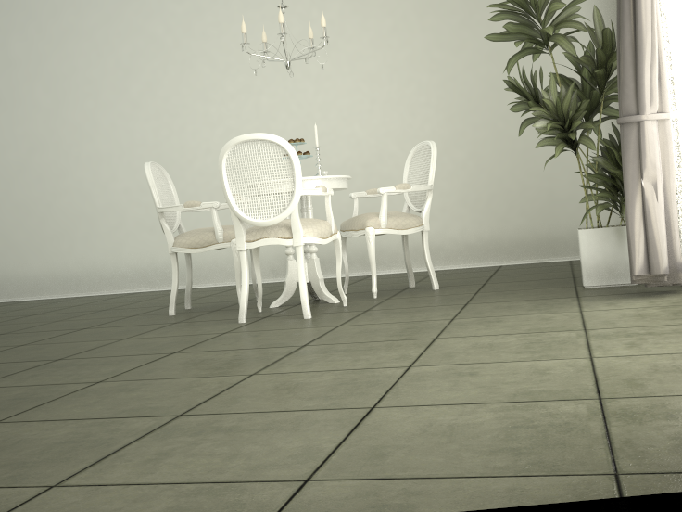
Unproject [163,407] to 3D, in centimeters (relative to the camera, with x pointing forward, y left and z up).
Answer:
(261, 55, -47)

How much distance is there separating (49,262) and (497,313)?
5.96 meters

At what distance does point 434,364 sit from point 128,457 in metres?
1.19

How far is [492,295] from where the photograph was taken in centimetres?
498

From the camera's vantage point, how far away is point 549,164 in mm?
7326

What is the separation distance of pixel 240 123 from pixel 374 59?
58.2 inches

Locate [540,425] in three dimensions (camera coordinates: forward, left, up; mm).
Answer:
(1962, -477, -402)

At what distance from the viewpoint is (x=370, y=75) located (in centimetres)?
770

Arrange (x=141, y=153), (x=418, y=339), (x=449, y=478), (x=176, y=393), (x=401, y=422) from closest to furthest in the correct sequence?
(x=449, y=478)
(x=401, y=422)
(x=176, y=393)
(x=418, y=339)
(x=141, y=153)

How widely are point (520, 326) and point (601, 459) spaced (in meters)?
1.96

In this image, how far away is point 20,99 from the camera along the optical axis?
28.5 feet

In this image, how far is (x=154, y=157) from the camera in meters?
8.33

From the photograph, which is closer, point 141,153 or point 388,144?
point 388,144

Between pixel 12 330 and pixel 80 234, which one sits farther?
pixel 80 234

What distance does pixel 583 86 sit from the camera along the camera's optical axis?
5.14 meters

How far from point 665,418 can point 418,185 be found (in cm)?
378

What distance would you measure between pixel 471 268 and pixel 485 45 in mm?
2062

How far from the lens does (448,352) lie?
3113 millimetres

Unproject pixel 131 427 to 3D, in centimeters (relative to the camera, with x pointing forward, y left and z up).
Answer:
(239, 59, -48)

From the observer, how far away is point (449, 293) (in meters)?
5.33

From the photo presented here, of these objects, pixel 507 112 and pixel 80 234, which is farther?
pixel 80 234

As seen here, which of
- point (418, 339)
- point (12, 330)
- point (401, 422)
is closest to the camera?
point (401, 422)

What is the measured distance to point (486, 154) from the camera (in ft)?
24.5
